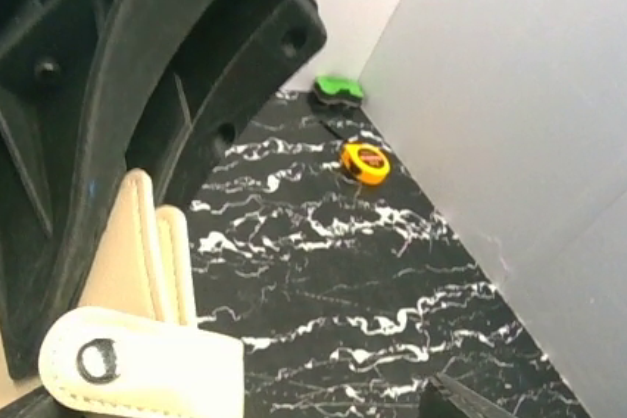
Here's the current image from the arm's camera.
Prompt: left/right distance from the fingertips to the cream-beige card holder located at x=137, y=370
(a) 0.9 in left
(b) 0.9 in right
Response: (a)

